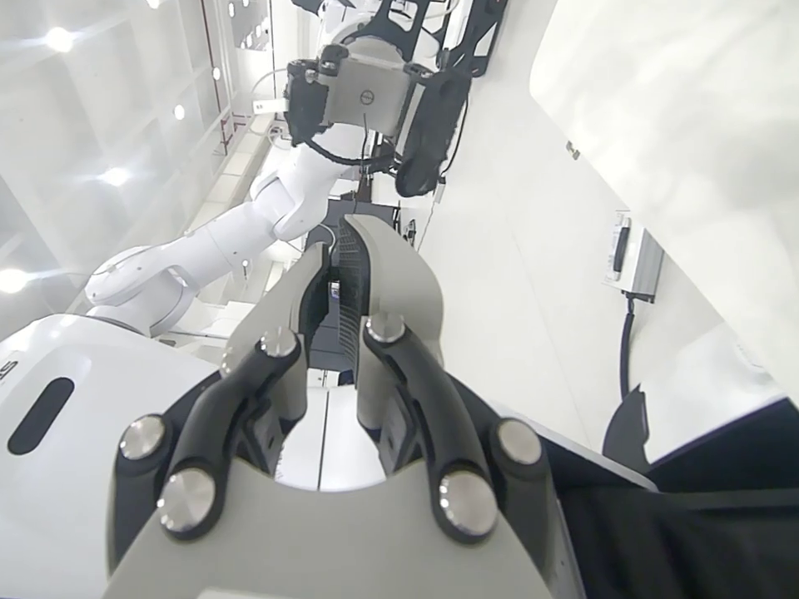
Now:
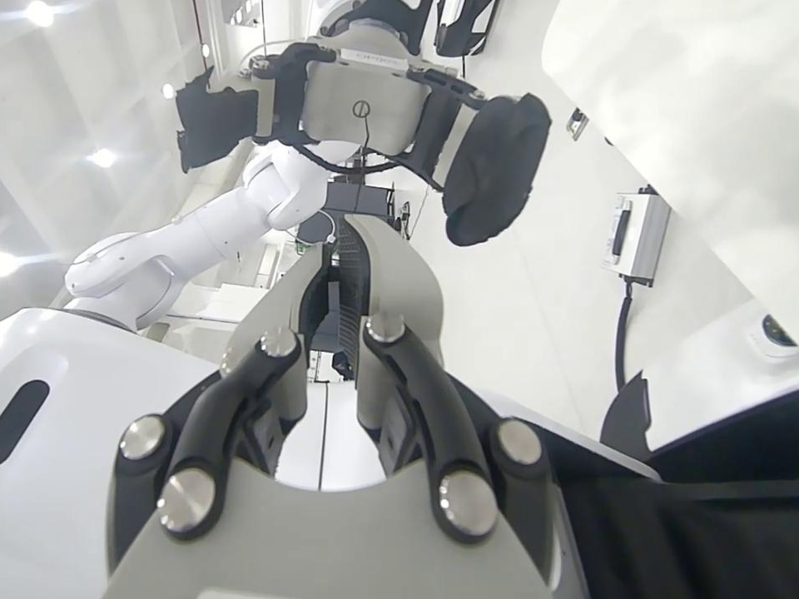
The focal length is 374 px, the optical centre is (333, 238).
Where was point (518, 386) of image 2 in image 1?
[524, 404]
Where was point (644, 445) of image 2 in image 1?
[643, 457]
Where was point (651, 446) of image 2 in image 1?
[649, 458]
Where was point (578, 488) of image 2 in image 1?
[576, 497]
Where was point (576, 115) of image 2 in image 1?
hidden
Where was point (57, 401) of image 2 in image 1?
[81, 397]
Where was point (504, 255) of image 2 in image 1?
[508, 268]
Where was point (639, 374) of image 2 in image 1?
[637, 387]
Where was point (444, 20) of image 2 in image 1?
[447, 44]
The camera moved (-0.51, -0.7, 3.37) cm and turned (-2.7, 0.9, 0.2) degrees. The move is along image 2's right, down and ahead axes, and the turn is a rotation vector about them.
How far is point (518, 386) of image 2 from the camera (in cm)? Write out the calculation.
Same point in image 1: (524, 404)
Lens distortion: small
Corrected for the turn = (524, 404) rotated by (2.7, -0.9, -0.2) degrees = (514, 382)
Disparity in x = 514 − 518 = -4 px, too small to triangulate
Estimated depth ≈ 172.3 cm
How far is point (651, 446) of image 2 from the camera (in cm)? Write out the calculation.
Same point in image 1: (649, 458)
Lens distortion: small
Corrected for the turn = (649, 458) rotated by (2.7, -0.9, -0.2) degrees = (632, 431)
Disparity in x = 632 − 651 = -19 px
Pixels from centre = 632 − 333 = 299 px
Depth = (focal length × move right − pixels from centre × move ahead) ÷ disparity = (374 × (-0.51) − 299 × 3.37) ÷ (-19) = (-190.74 − 1007.63) ÷ (-19) = -1198.37 ÷ (-19) = 63.1 cm
